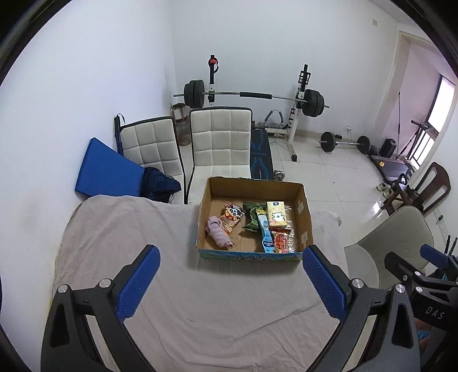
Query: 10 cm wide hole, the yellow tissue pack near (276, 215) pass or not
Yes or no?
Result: yes
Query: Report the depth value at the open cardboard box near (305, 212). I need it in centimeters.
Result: 52.7 cm
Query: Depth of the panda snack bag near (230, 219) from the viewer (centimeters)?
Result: 56.7 cm
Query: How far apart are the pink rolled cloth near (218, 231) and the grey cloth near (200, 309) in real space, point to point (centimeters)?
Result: 24.3 cm
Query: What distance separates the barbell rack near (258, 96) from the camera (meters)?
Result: 1.586 m
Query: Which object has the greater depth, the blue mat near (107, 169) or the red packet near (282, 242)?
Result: the blue mat
